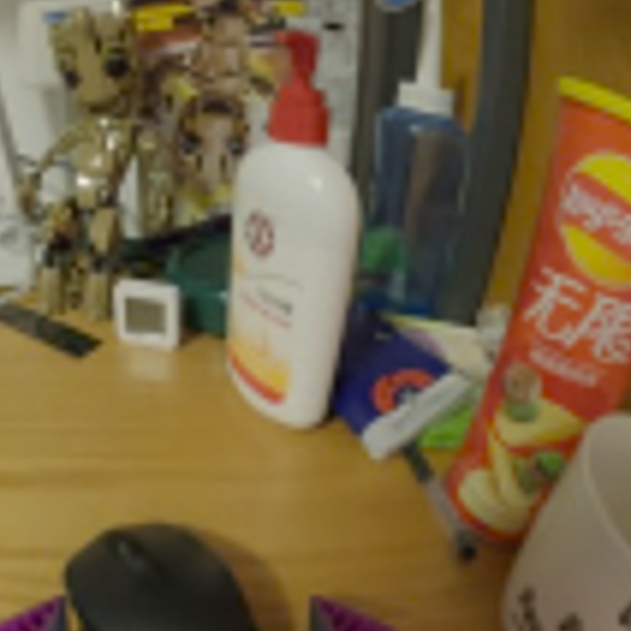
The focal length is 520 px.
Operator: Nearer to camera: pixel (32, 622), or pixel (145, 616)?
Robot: pixel (32, 622)
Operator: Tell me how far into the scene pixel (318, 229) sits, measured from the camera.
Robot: 23.1 cm
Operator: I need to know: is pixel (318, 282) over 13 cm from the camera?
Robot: yes
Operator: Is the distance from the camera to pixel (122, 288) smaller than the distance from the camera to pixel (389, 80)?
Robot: yes
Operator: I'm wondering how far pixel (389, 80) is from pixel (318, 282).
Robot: 30.1 cm
